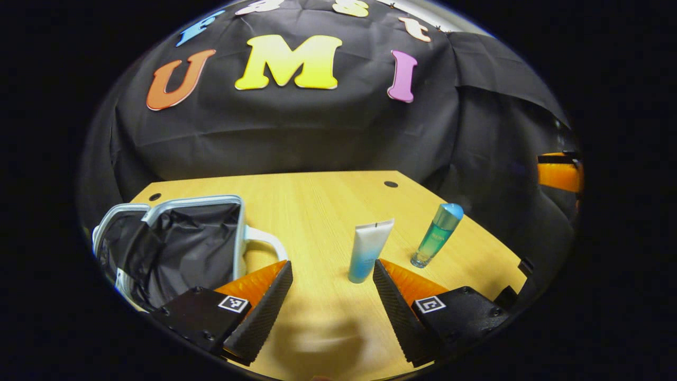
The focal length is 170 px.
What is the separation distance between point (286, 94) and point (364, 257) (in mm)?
558

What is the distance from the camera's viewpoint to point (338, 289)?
0.200 m

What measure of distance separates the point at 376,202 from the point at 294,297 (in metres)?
0.329

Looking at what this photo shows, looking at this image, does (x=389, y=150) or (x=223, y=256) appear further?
(x=389, y=150)

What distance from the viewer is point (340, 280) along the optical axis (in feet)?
0.709

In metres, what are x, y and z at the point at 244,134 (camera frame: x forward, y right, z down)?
(0.471, -0.308, -0.225)

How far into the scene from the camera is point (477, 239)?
0.309 meters

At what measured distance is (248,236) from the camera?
8.82 inches

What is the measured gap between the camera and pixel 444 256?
0.266m

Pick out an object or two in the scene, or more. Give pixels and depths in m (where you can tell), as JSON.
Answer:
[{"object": "bench", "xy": [317, 201], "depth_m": 0.417}, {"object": "suitcase", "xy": [180, 243]}, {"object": "green bottle", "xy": [438, 234], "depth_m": 0.205}]

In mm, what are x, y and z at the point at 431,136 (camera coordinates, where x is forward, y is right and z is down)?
(633, 420, -291)

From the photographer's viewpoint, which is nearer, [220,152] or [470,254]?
[470,254]

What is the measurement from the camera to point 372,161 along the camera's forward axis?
0.673 m

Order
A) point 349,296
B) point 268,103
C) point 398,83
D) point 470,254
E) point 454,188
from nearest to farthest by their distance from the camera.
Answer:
point 349,296 → point 470,254 → point 268,103 → point 398,83 → point 454,188

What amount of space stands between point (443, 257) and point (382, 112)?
58.9 cm

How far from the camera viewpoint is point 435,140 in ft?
2.117

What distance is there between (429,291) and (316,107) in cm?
59.3

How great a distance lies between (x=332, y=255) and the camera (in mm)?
262
